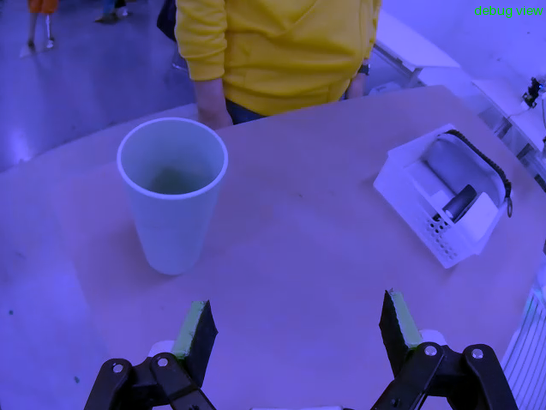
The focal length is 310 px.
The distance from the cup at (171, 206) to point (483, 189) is 57cm.
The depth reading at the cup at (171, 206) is 22cm.
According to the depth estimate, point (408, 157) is 54cm from the camera.
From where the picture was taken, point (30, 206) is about 125cm away.
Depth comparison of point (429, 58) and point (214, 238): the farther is point (429, 58).
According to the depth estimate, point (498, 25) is 226cm from the camera.
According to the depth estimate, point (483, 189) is 51cm from the camera.
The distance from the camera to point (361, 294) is 38cm.
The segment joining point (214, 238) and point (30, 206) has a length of 146cm.
